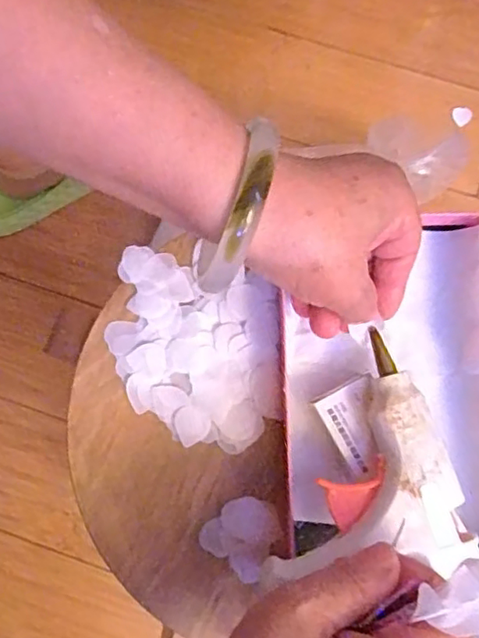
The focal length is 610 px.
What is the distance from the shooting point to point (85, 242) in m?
0.669

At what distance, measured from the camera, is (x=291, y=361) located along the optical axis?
1.163 ft

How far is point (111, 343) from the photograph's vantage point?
0.352m

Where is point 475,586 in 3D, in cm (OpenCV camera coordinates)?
(8.4, 9.8, 23.2)

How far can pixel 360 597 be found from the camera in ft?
0.850

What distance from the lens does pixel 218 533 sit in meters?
0.336

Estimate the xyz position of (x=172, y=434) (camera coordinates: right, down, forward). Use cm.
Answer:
(-4.1, 6.6, 34.6)

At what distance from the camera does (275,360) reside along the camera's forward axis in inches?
13.95

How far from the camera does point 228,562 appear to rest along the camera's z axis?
33.9 cm

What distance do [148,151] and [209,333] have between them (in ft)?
0.472

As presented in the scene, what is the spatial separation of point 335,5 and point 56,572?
0.711 metres

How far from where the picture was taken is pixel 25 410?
0.636 m

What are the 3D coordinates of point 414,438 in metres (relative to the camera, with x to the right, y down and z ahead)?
(0.083, 0.059, 0.309)

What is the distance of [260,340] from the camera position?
35.5 centimetres

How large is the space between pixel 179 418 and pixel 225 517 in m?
0.060

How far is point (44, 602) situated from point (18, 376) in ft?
0.768
